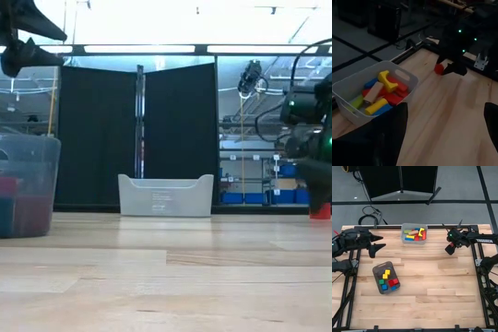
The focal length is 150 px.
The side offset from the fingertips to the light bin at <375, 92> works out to 172 mm left.
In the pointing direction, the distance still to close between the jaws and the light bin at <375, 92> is 279 mm.
